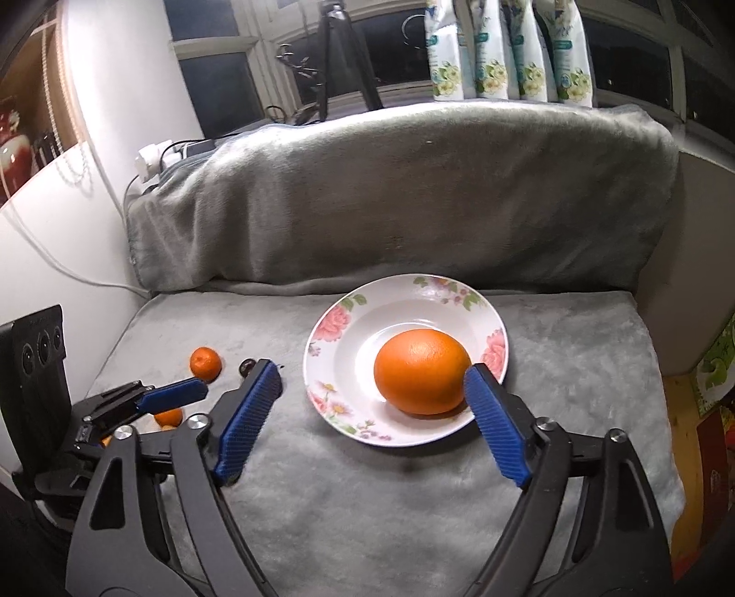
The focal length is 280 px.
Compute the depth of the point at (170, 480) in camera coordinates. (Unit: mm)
188
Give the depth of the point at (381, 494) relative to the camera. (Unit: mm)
168
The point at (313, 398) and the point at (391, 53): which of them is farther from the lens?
point at (391, 53)
